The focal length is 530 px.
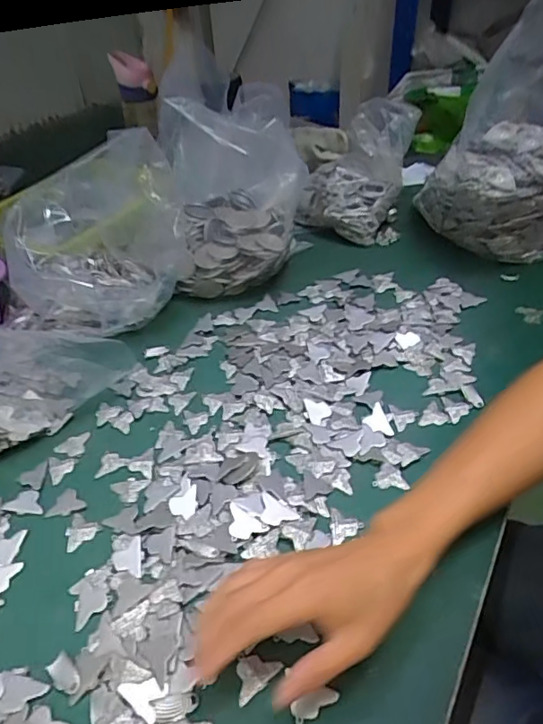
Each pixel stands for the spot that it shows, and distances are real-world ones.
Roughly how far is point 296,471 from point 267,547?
84 millimetres

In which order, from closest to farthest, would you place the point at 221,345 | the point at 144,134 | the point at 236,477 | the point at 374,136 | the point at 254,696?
the point at 254,696
the point at 236,477
the point at 144,134
the point at 221,345
the point at 374,136

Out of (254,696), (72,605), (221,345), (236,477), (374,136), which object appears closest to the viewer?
(254,696)

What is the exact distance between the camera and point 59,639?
1.251 feet

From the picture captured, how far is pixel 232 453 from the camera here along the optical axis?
501 millimetres

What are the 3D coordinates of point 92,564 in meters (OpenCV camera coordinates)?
(-0.144, 0.162, 0.424)

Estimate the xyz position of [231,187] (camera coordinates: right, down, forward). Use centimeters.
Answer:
(-5.7, -24.7, 74.8)

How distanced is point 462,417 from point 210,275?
34.9cm

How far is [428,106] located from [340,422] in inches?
62.72

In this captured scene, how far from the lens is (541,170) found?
24.79 inches

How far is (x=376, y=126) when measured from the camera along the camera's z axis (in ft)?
2.581

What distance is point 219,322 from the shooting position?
666 mm

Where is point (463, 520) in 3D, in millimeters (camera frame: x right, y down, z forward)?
(132, 109, 362)

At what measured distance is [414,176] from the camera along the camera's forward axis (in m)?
0.950

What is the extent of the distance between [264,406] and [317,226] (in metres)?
0.387

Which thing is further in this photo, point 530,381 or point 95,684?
point 530,381

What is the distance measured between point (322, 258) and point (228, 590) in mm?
544

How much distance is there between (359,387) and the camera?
55.7cm

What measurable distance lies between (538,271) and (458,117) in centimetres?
134.3

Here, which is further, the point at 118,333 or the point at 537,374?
the point at 118,333

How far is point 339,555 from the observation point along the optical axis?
1.087ft

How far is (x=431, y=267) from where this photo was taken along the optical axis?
0.724 m

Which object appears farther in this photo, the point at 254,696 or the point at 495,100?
the point at 495,100
